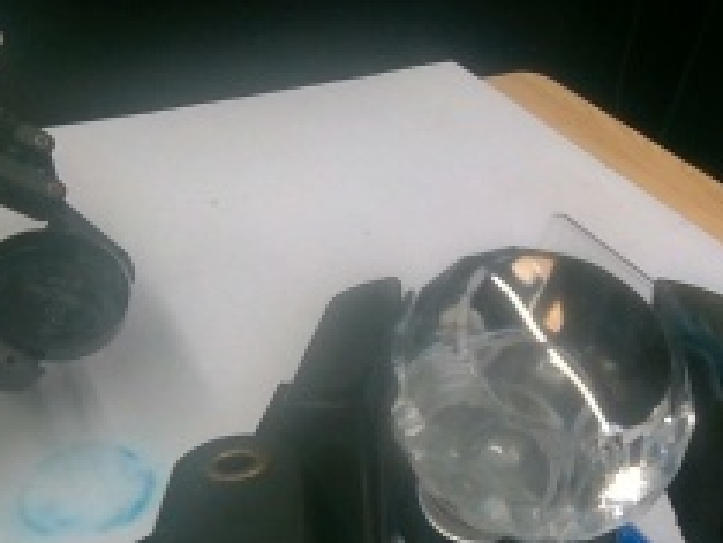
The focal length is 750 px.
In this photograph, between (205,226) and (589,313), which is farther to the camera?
(205,226)

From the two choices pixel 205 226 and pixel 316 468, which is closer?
pixel 316 468

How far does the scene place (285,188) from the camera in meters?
0.489

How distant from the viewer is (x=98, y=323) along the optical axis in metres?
0.304

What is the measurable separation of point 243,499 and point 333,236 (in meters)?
0.387

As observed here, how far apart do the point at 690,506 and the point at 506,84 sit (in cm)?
63.2

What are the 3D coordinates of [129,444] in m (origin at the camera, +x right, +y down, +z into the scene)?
(-0.095, 0.073, 0.325)

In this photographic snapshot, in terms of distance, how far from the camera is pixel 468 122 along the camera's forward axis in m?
0.578

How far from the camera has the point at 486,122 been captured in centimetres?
58.0

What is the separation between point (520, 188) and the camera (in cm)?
50.6

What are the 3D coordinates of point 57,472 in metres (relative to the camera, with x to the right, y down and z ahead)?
(-0.120, 0.080, 0.313)

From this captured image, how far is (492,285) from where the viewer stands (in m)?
0.087

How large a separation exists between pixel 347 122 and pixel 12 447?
13.02 inches

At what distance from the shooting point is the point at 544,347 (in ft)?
0.272

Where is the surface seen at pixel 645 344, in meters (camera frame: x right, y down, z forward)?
(0.033, 0.008, 0.084)

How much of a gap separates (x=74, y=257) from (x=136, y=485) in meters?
0.093

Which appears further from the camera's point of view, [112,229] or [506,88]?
[506,88]

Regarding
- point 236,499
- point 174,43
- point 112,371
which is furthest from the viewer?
point 174,43

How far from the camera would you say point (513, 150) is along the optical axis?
54.6 centimetres

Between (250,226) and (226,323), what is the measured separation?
0.086 metres

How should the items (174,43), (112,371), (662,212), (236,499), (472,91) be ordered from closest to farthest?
1. (236,499)
2. (112,371)
3. (662,212)
4. (472,91)
5. (174,43)

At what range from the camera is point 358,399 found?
0.253 feet

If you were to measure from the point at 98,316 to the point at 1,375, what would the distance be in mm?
39
